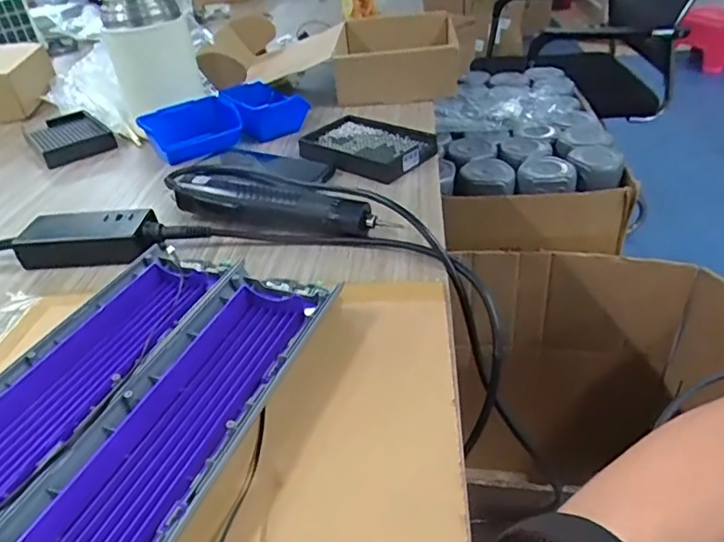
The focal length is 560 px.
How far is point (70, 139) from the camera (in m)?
0.771
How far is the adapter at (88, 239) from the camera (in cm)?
51.8
